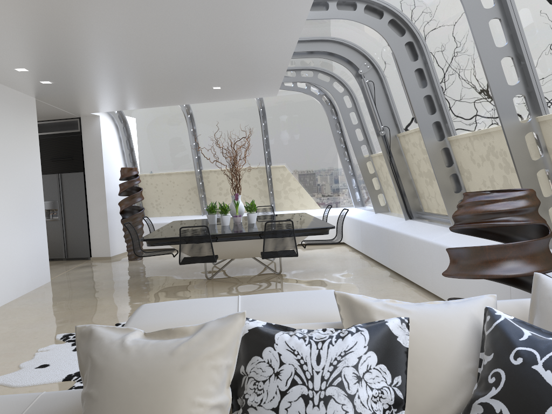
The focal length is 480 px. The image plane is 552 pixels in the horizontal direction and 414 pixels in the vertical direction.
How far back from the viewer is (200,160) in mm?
10448

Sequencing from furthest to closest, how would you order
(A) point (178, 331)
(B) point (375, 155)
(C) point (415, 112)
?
(B) point (375, 155)
(C) point (415, 112)
(A) point (178, 331)

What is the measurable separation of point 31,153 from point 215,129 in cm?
390

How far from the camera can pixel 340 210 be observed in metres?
9.99

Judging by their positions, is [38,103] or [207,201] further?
[207,201]

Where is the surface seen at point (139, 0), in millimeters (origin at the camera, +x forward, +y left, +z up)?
(3874, 1103, 1676)

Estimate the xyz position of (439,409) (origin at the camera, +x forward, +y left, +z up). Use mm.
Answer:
(1442, -494, -612)

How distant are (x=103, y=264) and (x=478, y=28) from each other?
772 centimetres

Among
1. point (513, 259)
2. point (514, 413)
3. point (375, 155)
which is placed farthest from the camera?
point (375, 155)

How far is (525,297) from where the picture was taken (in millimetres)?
3465

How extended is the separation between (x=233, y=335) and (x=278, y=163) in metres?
8.87

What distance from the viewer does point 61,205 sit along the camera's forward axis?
32.2 ft

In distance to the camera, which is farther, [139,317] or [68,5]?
[68,5]

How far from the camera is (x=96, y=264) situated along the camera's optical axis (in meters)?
9.08

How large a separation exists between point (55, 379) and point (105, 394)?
2.56m

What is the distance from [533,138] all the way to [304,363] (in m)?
3.13

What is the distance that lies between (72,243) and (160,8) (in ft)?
23.0

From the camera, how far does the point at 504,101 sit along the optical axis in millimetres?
3574

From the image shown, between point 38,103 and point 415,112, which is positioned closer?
point 415,112

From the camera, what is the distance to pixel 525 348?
4.39ft

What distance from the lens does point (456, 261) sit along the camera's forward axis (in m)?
2.94

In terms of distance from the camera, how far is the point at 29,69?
5.77 m

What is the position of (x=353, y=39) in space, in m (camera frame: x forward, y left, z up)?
(6.24, -1.01, 2.18)
